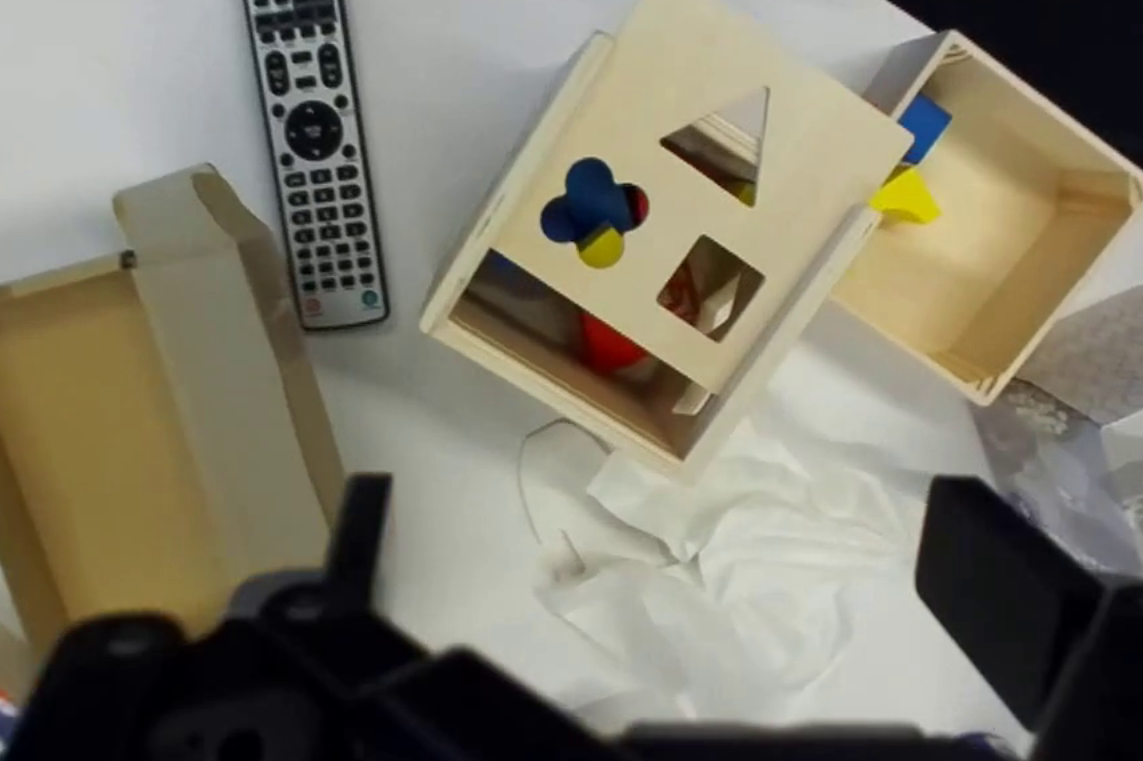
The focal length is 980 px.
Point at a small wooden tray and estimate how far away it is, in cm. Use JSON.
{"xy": [995, 211], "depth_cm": 53.7}
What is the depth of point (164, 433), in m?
0.555
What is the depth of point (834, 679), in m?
0.603
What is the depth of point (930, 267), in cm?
54.4
